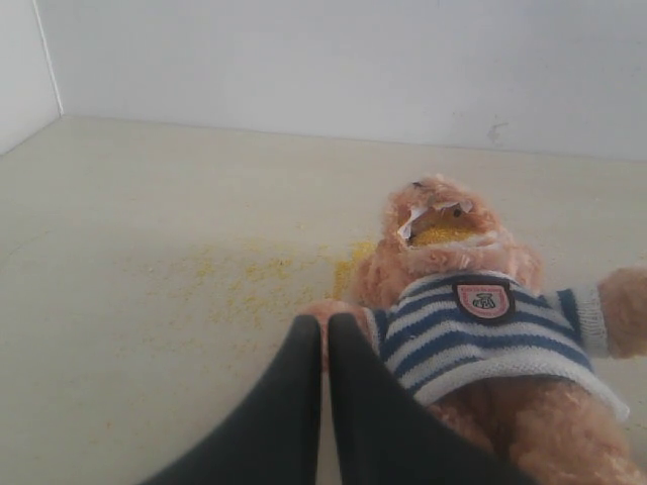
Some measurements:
Along the camera's viewing axis, the teddy bear @ (475, 334) is 26.0 cm out.
In this image, pixel (140, 117) is behind pixel (145, 348) by roughly 35.2 cm.
Pixel (233, 74) and pixel (504, 218) differ in depth, and the closer of them is pixel (504, 218).
Straight-line distance, pixel (504, 218) to the teddy bear @ (475, 334): 28.4 cm.
